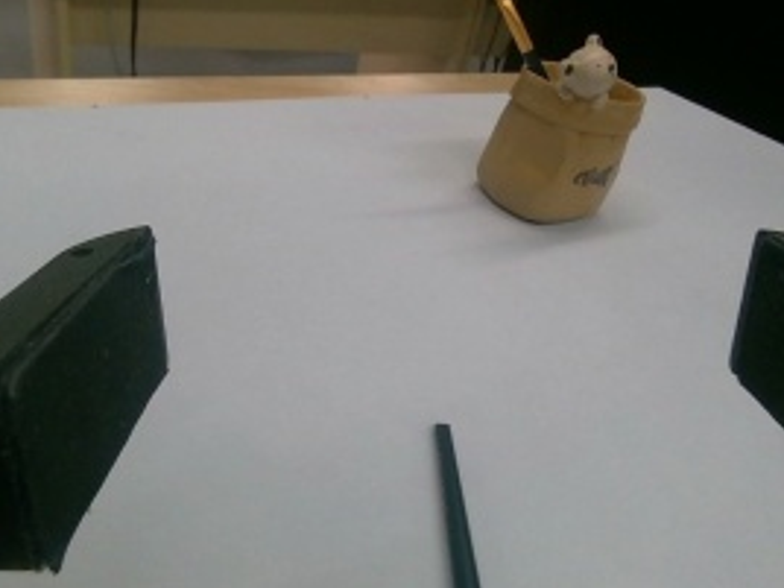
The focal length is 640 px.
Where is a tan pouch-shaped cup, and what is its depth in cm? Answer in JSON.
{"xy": [554, 153], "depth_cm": 35.3}
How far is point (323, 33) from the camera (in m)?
1.753
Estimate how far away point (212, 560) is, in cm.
17.0
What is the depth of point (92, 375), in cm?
7.5
